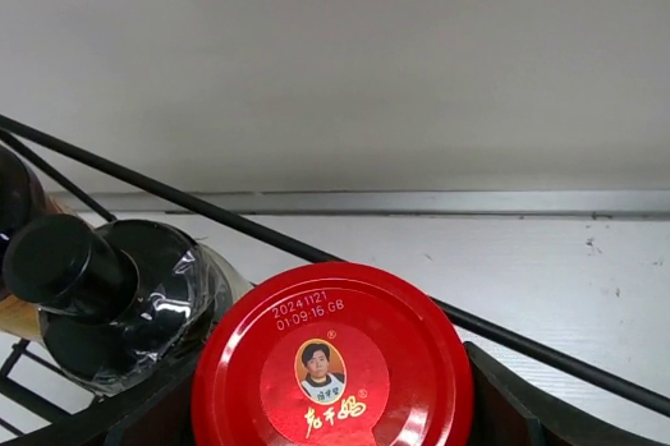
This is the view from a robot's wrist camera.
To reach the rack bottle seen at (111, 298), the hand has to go left.
